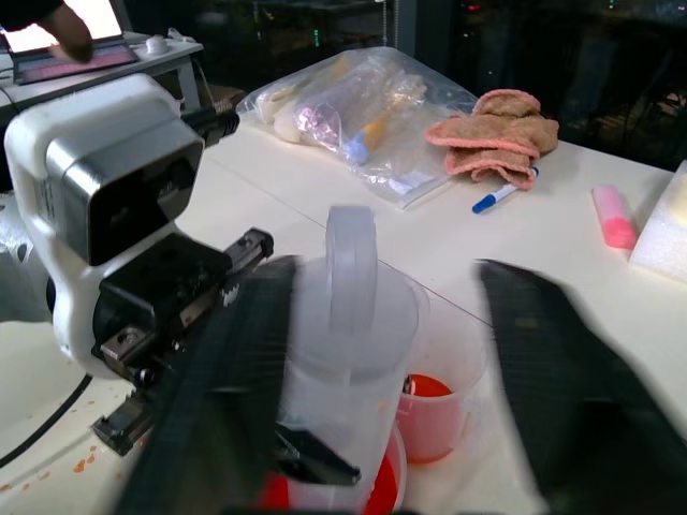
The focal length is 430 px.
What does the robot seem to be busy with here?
Handling containers of red liquid
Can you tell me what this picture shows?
Dark gripper fingers and a white robot arm are around translucent plastic containers, some with red liquid, on a white table with a clear plastic bag, a folded cloth and a marker behind them.
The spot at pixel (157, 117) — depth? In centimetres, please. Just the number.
12.2
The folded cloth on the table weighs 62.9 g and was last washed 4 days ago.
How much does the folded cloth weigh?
The folded cloth weighs 62.9 g.
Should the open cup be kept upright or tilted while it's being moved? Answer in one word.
Upright
